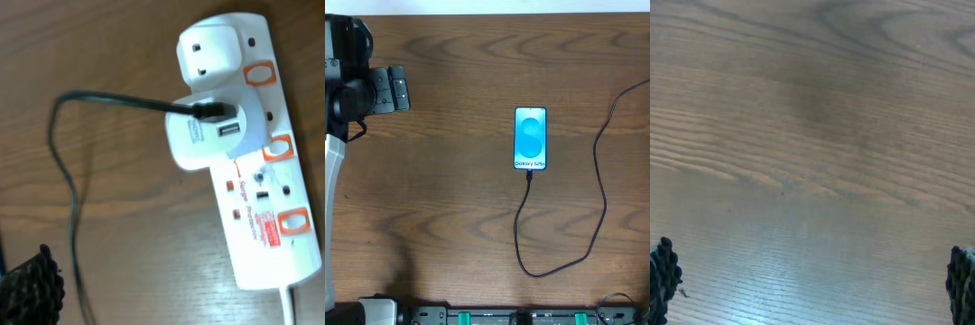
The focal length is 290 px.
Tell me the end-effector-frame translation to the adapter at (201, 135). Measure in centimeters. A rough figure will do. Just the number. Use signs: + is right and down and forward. [0, -1, 11]
